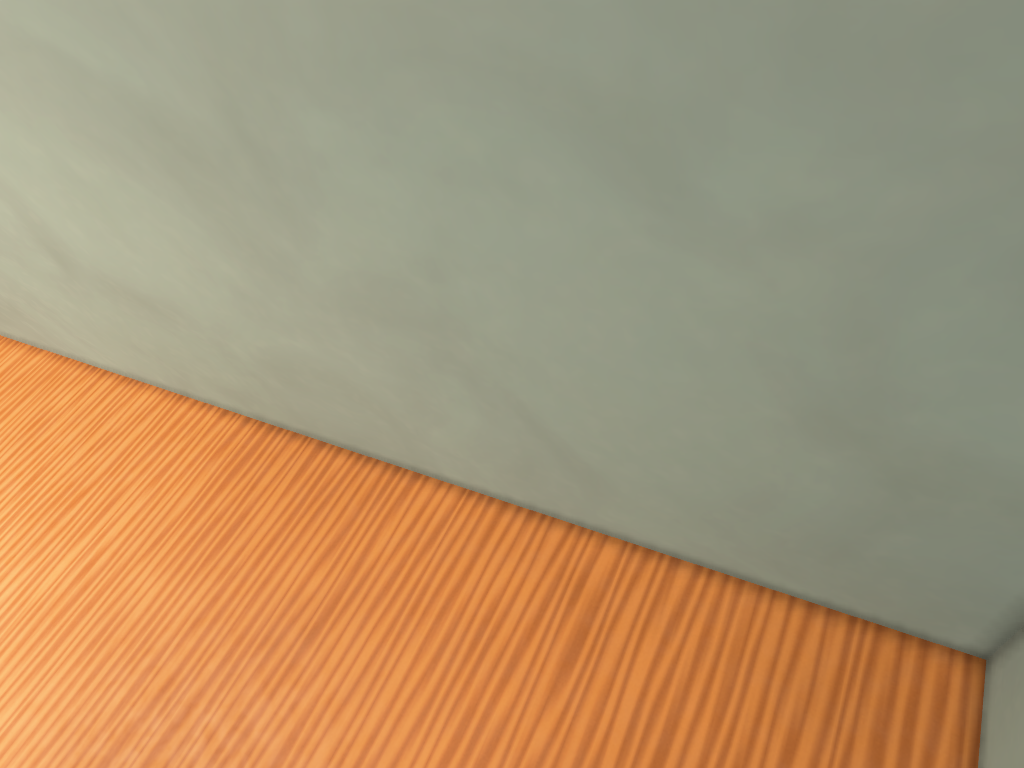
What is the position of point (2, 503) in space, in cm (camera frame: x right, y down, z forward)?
(-146.5, 34.4, 190.7)

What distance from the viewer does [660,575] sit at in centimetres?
134.5

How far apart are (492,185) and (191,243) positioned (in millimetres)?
706

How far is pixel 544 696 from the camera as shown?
49.41 inches

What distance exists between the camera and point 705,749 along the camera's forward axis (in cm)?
114.3

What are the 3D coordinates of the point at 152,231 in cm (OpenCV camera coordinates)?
(-66.1, -28.1, 122.1)

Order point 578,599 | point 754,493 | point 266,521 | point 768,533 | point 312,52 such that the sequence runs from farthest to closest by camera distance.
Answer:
point 266,521, point 578,599, point 768,533, point 754,493, point 312,52

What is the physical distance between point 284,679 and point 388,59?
1.242 meters

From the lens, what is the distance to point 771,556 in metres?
1.172

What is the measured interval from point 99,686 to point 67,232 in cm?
99.8

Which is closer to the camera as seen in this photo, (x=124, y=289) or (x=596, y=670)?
(x=596, y=670)

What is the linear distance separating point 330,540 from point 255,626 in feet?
0.789

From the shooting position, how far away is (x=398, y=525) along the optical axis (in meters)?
1.559

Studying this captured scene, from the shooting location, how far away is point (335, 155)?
0.829m

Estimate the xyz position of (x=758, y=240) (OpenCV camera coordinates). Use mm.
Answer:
(243, -141, 653)

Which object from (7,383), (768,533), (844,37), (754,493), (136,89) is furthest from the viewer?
(7,383)

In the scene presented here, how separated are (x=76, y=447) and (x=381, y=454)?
1031mm

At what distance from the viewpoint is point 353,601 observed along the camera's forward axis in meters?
1.466

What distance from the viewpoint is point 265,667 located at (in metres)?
1.419

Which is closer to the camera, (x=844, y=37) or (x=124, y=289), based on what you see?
(x=844, y=37)

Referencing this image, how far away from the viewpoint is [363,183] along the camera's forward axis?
84.8 cm

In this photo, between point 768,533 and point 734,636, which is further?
point 734,636

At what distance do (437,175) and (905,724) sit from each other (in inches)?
44.99
